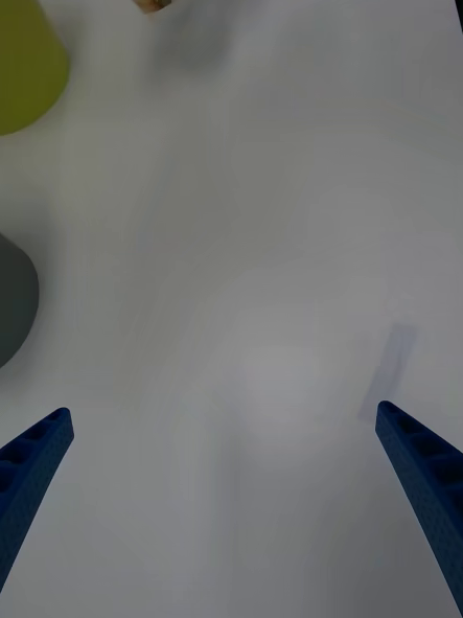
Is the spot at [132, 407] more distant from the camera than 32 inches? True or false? false
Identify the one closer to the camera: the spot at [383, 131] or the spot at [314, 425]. spot at [314, 425]
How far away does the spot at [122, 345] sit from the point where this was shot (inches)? 15.2
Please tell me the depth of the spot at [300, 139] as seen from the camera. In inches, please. 16.2
